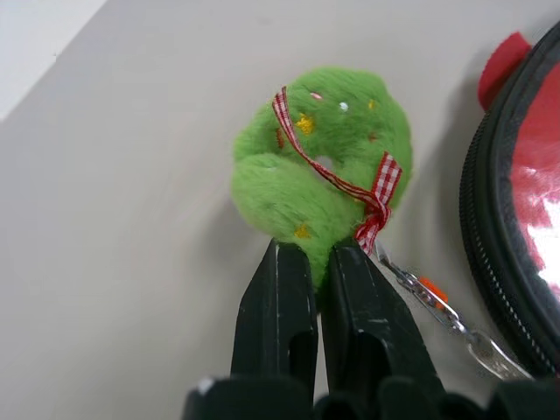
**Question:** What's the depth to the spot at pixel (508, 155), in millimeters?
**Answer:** 117 millimeters.

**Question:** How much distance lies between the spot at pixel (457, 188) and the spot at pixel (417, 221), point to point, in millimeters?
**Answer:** 20 millimeters.

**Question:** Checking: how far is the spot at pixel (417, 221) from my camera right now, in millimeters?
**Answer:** 130 millimeters.

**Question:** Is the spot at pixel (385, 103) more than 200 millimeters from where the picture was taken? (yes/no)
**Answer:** No.

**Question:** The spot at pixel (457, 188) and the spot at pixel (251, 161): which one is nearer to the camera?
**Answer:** The spot at pixel (251, 161).

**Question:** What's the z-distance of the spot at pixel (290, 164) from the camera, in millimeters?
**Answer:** 98 millimeters.

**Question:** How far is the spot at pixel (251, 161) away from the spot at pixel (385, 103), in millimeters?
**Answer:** 48 millimeters.

